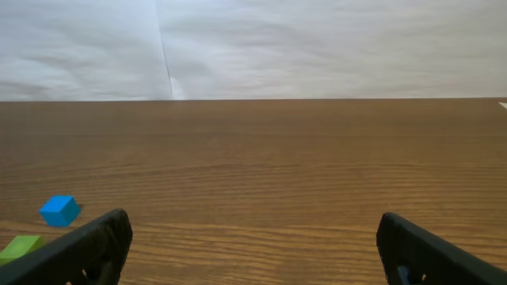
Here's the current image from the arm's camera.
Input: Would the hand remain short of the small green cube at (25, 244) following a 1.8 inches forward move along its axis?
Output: Yes
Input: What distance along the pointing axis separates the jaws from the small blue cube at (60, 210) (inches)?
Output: 6.2 inches
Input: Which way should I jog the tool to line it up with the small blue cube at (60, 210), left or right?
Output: Left
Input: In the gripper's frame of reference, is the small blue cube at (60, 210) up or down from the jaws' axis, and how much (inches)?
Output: 5.6 inches down
